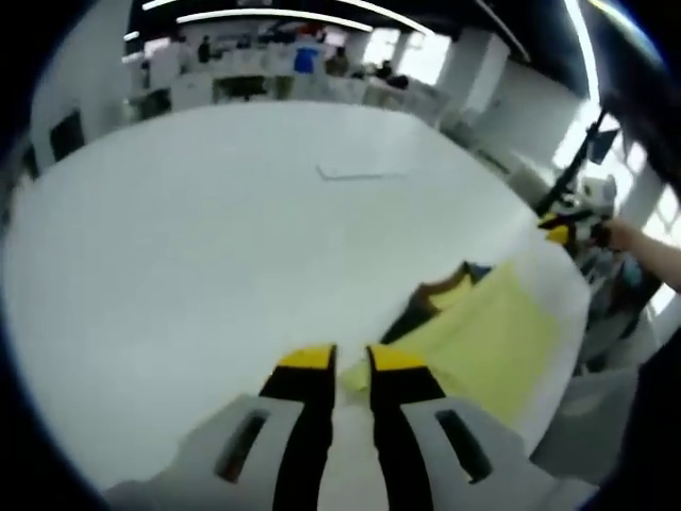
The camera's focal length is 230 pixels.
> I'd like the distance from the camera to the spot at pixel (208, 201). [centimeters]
Approximately 29.8 centimeters.
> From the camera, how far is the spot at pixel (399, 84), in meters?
Approximately 2.319 meters.
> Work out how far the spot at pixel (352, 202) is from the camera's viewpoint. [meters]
Approximately 0.373 meters.
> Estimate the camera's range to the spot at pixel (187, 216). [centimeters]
Approximately 26.9 centimeters.
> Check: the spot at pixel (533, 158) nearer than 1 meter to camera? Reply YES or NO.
NO.
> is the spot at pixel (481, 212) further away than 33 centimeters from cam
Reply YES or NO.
YES.
